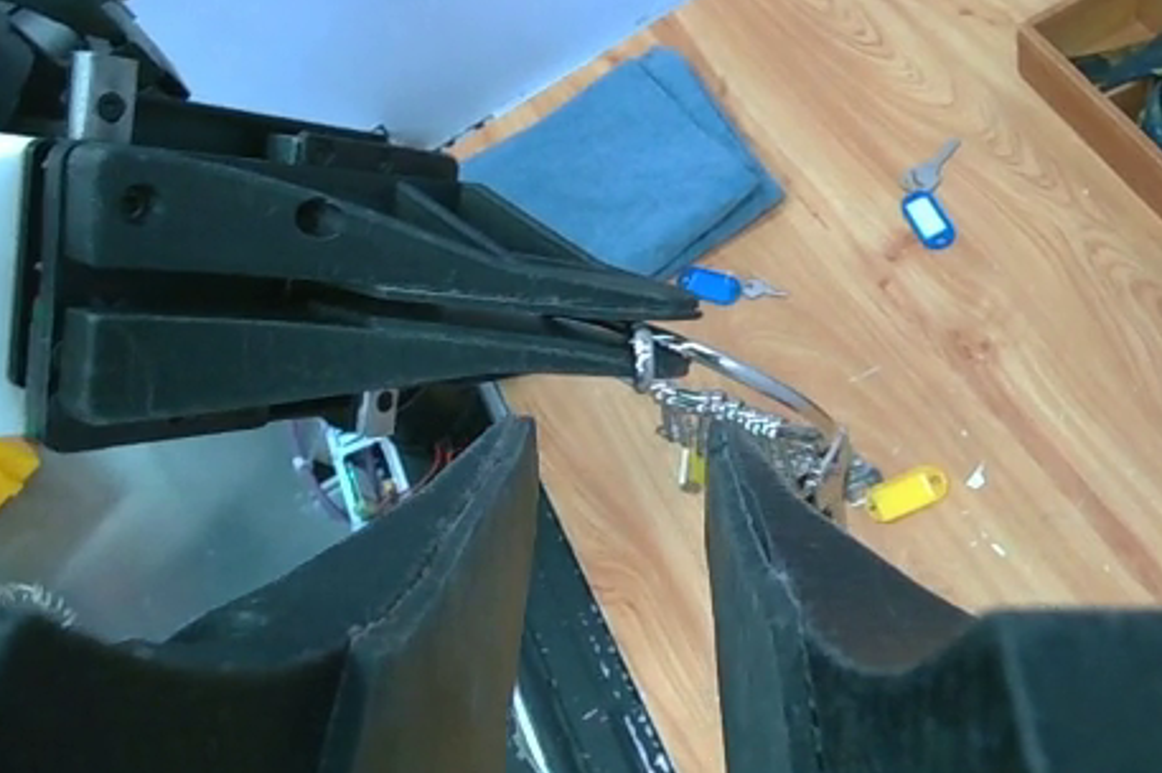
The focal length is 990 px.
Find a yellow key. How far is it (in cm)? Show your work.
Location: (903, 492)
Edge pixels: (867, 510), (947, 476)
Size in the image = sqrt((947 - 867)^2 + (510 - 476)^2) = 87 px
Physical size ≈ 4.9 cm
Distance = focal length * physical size / size in the image = 990 * 4.9 / 87 = 55.8 cm
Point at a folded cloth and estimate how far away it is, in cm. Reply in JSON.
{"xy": [631, 164], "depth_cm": 73.4}
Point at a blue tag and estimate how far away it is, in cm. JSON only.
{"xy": [929, 222], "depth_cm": 65.1}
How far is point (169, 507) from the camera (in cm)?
73.4
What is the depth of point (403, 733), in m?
0.073
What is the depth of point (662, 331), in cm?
21.7
